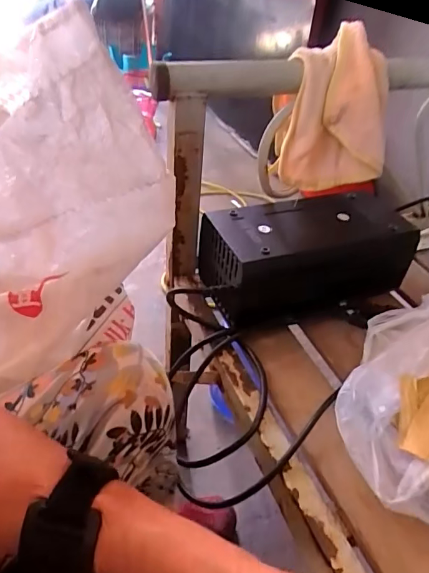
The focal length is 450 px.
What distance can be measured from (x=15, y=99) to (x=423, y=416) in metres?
0.406

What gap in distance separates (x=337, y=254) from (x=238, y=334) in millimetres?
125

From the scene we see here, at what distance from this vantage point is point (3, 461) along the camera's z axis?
0.225m

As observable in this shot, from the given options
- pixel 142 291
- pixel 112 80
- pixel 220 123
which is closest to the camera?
pixel 112 80

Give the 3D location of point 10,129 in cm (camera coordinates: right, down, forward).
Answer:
(-14.1, -10.8, 31.2)

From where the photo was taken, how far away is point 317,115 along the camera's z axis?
0.433m

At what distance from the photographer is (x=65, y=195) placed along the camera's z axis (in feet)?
1.132

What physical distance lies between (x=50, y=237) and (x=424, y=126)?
1.461 ft

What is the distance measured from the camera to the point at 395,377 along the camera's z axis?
14.46 inches

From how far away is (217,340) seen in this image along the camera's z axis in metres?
0.455

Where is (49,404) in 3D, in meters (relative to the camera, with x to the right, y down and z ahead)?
(-0.104, 0.074, 0.285)

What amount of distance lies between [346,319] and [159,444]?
0.823ft

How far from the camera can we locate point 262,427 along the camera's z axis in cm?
37.9

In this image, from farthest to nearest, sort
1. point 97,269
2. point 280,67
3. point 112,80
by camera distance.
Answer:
1. point 280,67
2. point 97,269
3. point 112,80

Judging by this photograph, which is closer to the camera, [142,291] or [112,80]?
[112,80]

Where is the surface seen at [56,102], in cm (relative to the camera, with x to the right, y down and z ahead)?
(-9.8, -11.4, 28.0)

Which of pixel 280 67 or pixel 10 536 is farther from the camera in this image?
pixel 280 67

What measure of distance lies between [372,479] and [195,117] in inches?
13.15

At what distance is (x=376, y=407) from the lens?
0.373 m

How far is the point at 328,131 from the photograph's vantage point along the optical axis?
18.00 inches

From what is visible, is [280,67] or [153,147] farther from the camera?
[280,67]

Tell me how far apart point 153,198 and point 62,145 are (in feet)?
0.230

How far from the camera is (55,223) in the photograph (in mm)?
354
